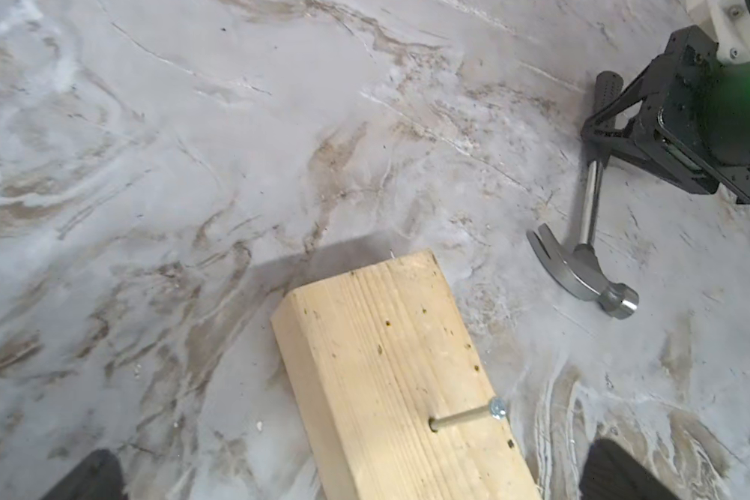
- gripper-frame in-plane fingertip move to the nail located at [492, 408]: right: 2.5 in; down: 3.8 in
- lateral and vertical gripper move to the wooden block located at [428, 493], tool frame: right: 1.2 in; down: 4.3 in
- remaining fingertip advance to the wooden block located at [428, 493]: 2.7 in
